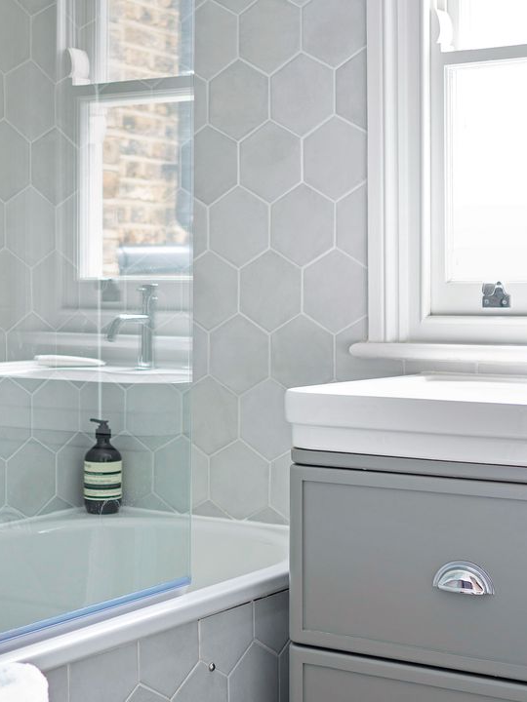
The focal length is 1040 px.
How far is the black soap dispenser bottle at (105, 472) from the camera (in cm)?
163.7
